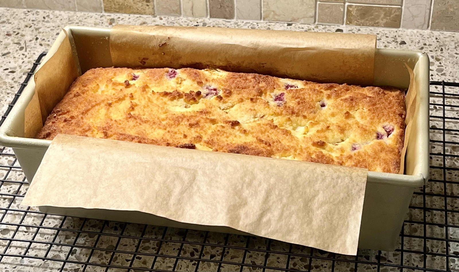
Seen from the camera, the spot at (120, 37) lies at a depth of 55.9 cm.
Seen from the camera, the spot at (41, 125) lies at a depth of 52.3 cm.
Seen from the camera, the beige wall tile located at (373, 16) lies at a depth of 65.2 cm.
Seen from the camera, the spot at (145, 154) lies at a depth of 45.5 cm.
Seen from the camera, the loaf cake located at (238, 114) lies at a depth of 52.9 cm.
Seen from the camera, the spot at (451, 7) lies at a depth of 63.6 cm.
